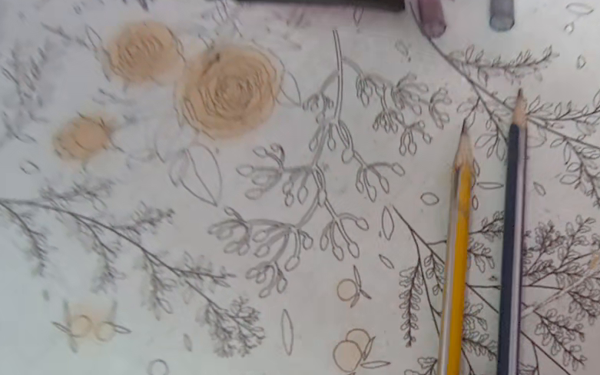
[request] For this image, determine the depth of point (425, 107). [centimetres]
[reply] Point (425, 107) sits about 19.5 centimetres away.
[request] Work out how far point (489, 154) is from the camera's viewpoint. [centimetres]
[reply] Point (489, 154) sits about 18.0 centimetres away.
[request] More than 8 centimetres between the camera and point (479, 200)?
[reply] yes
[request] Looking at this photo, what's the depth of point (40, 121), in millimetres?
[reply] I'd estimate 235 millimetres.
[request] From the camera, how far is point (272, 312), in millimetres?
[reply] It's about 179 millimetres away.
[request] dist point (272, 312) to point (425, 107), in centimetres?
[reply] Roughly 8.9 centimetres.
